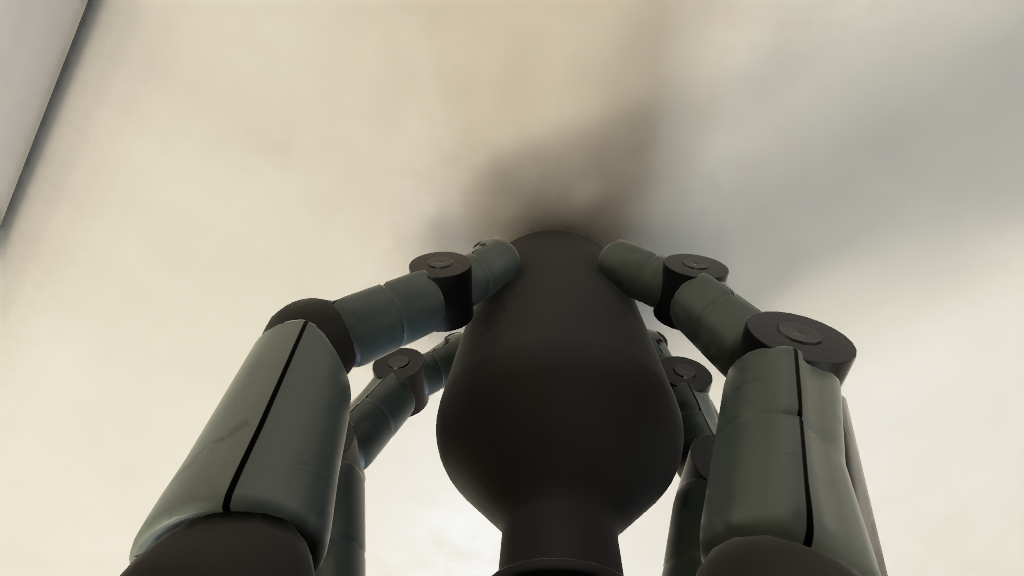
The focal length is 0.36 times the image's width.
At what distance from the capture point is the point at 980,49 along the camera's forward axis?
0.120 metres

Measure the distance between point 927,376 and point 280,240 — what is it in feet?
0.930

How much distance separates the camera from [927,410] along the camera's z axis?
183 millimetres

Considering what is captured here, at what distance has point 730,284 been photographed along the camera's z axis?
0.523 feet

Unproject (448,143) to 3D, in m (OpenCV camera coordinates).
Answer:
(-0.022, -0.051, 0.140)

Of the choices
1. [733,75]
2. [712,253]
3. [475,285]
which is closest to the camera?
[475,285]

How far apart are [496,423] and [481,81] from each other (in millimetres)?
108

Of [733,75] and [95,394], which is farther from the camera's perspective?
[95,394]

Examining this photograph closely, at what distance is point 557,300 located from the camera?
99 millimetres

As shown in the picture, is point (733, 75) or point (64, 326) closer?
point (733, 75)

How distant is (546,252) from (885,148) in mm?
120

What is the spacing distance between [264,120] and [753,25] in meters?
0.163

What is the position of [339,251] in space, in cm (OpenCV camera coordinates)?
(-7.0, -1.5, 16.2)

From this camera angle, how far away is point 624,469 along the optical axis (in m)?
0.077

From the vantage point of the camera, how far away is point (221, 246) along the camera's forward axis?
6.44 inches

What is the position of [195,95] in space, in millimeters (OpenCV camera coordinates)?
(-110, -67, 137)

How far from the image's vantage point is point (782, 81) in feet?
0.414

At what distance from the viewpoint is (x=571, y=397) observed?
0.255ft

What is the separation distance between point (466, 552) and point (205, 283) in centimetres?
21.7

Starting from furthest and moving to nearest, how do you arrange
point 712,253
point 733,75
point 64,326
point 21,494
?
1. point 21,494
2. point 64,326
3. point 712,253
4. point 733,75

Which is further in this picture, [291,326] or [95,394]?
[95,394]

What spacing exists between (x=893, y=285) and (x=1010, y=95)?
68mm

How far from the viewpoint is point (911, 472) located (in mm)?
202
